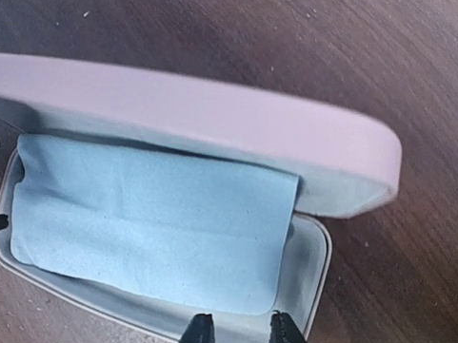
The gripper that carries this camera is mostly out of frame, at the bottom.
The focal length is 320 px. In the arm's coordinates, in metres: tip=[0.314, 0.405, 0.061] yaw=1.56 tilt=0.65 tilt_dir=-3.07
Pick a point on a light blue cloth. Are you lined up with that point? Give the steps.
Light blue cloth: at (169, 227)
Where the gripper would land if lowered vertically: (248, 300)
Gap right in the picture: about -0.031 m
Gap up in the picture: about 0.033 m
Picture right, in the arm's axes = (cos(yaw), sin(yaw)) = (cos(1.56), sin(1.56)) = (0.011, 1.000)
Picture up, in the arm's axes = (-sin(yaw), cos(yaw)) = (-1.000, 0.011)
Move = gap right * picture right + gap up * picture up = -0.031 * (0.011, 1.000) + 0.033 * (-1.000, 0.011) = (-0.033, -0.031) m
Goal = tip + move = (0.314, 0.405) + (-0.033, -0.031) = (0.281, 0.374) m
Distance to move = sqrt((-0.033)^2 + (-0.031)^2) = 0.045 m
Lined up (within 0.02 m)? 0.045 >= 0.02, so no
